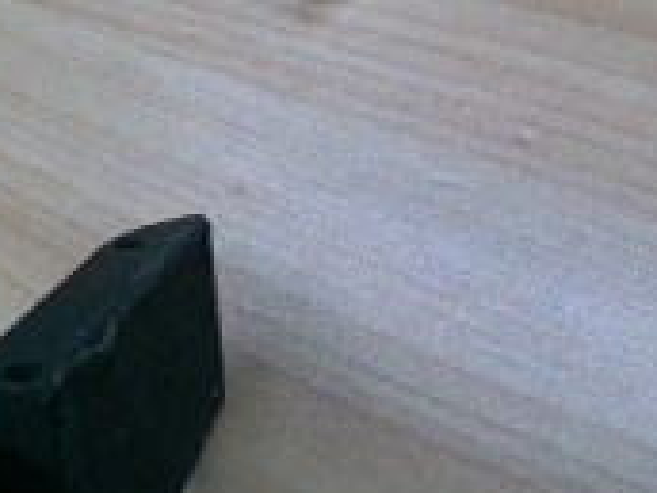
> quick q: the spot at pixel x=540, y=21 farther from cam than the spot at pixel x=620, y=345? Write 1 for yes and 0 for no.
1
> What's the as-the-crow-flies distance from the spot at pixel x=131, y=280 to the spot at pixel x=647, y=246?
67 mm
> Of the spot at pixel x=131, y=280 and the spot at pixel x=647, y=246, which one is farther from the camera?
The spot at pixel x=647, y=246
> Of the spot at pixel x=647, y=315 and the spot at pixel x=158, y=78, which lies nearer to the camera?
The spot at pixel x=647, y=315
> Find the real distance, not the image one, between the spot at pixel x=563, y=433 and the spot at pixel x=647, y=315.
19 mm
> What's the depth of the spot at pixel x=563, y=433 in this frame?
97 mm
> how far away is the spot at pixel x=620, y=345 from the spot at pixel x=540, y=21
54 mm
